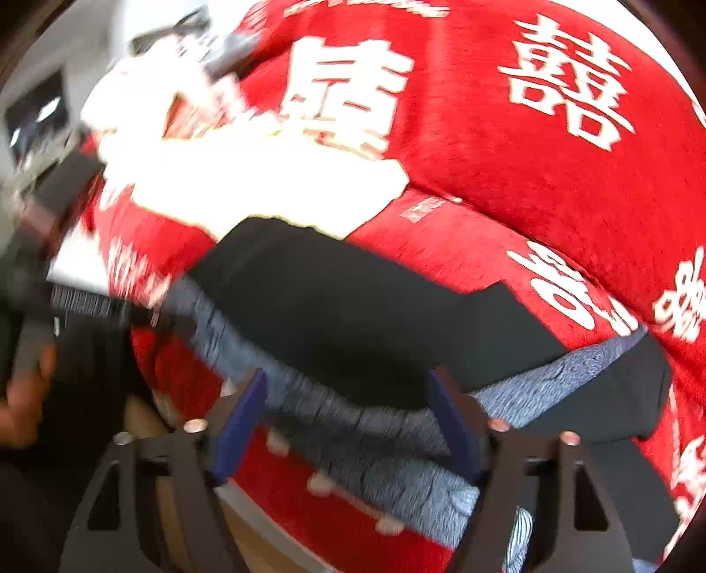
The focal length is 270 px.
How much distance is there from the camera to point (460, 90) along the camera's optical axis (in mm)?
340

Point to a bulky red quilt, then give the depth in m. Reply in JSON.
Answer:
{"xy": [530, 132], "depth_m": 0.297}

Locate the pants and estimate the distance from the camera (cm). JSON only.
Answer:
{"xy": [362, 318], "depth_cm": 19.7}

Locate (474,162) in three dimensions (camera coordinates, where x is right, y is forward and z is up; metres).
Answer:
(0.216, 0.382, 0.235)

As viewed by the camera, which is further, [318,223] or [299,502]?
[318,223]

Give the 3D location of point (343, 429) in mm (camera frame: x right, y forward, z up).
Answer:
(-2, 151, -77)

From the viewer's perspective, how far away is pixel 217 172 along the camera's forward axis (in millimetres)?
397

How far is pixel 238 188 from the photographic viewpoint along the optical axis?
36.8cm

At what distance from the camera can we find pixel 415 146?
0.440m

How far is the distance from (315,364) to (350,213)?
0.241 meters

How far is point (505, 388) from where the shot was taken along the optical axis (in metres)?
0.159

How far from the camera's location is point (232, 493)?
5.56 inches

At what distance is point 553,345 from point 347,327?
178mm

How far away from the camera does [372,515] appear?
0.135 meters

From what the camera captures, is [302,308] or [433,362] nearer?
[433,362]

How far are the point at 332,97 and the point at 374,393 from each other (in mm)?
586

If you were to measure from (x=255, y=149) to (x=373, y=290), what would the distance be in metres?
0.451

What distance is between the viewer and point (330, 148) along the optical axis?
1.671ft

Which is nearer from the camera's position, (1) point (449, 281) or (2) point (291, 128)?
(1) point (449, 281)
